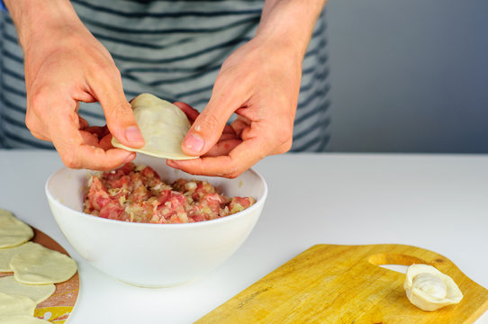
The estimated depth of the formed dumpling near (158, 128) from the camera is 73.3 cm.
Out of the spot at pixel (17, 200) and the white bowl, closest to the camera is the white bowl.
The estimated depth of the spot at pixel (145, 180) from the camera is 77.2 cm.
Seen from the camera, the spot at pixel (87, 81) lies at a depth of 68.7 cm.
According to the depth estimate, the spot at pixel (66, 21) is 75.3 cm from the camera.
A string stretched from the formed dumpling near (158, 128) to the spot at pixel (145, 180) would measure 6.4 cm.
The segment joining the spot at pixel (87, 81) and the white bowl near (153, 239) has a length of 15.0 cm.
